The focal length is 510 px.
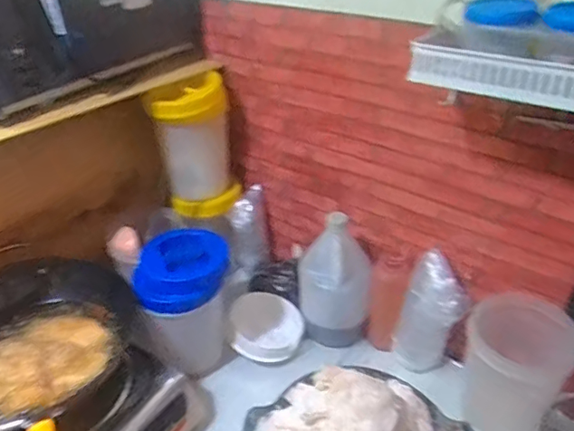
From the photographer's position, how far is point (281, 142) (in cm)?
107.0

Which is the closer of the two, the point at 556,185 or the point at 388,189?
the point at 556,185

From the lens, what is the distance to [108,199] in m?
1.061

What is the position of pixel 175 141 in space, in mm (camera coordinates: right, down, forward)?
(-232, -153, 1059)

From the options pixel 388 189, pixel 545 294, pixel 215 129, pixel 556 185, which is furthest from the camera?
pixel 215 129

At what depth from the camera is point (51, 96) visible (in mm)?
849

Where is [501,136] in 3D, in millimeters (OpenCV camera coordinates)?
(318, -118, 759)

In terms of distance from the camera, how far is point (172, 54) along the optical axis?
0.938 meters

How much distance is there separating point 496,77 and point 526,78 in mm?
36

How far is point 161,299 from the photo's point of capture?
2.958ft

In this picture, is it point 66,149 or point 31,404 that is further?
point 66,149

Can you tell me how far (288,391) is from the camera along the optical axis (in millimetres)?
972

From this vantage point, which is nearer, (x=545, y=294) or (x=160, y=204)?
(x=545, y=294)

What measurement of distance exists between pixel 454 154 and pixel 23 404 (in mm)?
788

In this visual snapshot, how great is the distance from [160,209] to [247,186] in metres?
0.207

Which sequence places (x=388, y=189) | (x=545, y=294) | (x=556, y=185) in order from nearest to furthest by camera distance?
(x=556, y=185) → (x=545, y=294) → (x=388, y=189)

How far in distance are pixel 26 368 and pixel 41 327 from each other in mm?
94

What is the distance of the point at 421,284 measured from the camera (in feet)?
2.968

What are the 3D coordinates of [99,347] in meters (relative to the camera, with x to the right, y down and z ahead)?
(-0.326, 0.228, 0.885)

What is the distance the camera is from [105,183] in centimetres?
104.4

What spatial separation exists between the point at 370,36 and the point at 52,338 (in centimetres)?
75.2

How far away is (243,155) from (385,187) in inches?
13.52

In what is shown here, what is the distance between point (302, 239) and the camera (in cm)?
118.3
